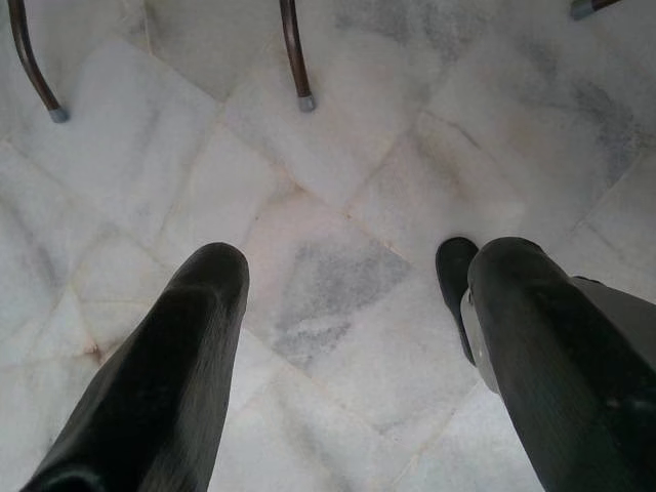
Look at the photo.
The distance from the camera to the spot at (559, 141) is 57.9 centimetres.
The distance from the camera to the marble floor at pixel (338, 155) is 62.9 centimetres.
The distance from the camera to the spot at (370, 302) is 62.8 centimetres.
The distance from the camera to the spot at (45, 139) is 73.2 centimetres.
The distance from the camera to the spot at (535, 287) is 7.6 centimetres.
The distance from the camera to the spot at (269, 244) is 65.5 centimetres.
